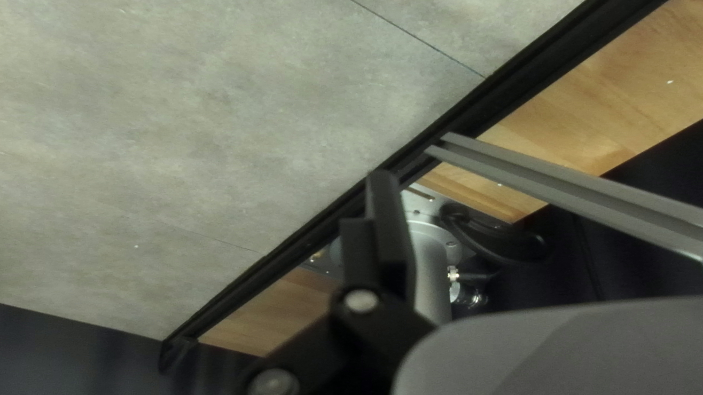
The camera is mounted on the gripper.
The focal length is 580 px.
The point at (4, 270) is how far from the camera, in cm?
About 65.1 centimetres
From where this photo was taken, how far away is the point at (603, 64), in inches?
About 14.2 inches
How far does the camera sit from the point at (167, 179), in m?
About 0.479 metres
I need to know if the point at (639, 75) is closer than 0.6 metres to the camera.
Yes
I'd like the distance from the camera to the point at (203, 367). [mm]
About 848 millimetres
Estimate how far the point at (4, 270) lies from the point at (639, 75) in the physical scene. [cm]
About 66.3 centimetres
